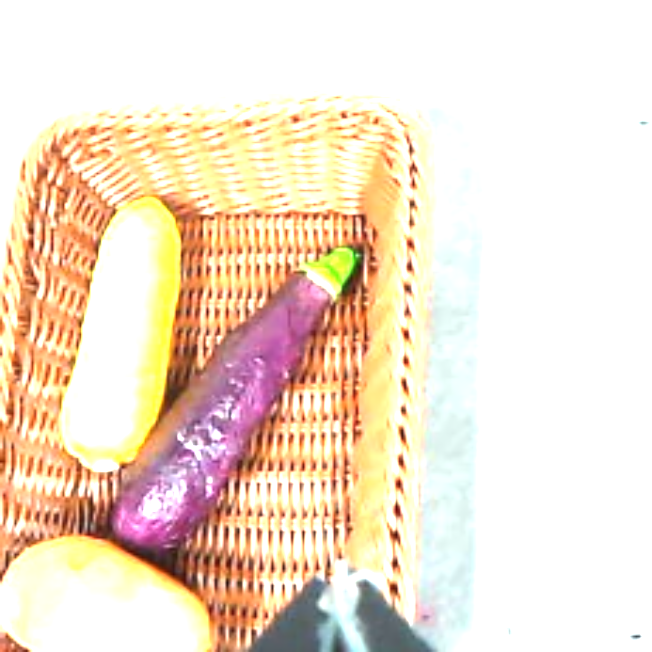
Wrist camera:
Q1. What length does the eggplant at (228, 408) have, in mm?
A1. 149

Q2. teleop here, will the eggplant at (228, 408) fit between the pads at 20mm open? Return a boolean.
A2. false

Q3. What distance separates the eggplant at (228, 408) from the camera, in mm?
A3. 417

